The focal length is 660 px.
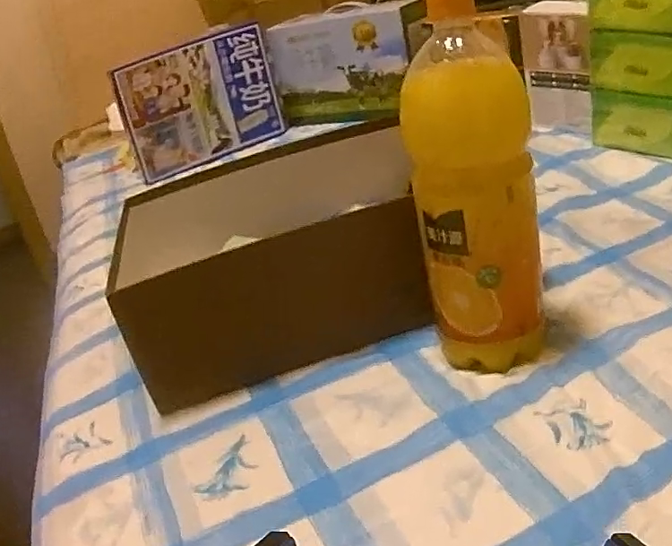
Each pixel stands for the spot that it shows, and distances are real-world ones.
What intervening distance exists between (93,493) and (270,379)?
17.3 centimetres

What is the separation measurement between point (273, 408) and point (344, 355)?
3.09 inches

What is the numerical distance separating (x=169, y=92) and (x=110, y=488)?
2.737ft

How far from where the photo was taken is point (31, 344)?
206.1 centimetres

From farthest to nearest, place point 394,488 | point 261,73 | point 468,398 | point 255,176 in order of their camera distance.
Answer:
point 261,73, point 255,176, point 468,398, point 394,488

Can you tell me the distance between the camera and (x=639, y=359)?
0.450 metres

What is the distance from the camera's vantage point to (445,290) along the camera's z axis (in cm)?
47.6

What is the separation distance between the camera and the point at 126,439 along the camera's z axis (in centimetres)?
52.5

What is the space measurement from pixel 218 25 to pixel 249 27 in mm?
659

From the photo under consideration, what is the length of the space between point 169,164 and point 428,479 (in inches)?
36.20

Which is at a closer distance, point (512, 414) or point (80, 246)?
point (512, 414)

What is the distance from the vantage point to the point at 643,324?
485 millimetres

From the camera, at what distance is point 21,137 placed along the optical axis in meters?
1.854

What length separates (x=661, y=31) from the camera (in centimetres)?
72.3

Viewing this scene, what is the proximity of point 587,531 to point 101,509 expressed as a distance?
342 millimetres

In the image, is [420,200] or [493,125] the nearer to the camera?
[493,125]

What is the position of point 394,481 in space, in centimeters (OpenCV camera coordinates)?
(3.6, 13.3, 41.3)

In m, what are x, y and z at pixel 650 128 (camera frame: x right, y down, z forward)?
(0.394, -0.199, 0.786)

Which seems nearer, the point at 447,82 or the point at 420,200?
the point at 447,82

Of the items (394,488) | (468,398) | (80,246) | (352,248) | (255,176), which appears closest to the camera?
(394,488)

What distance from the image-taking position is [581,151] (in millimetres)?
828

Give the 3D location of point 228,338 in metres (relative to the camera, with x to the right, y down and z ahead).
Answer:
(-0.085, 0.050, 0.527)

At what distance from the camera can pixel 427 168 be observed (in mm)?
446
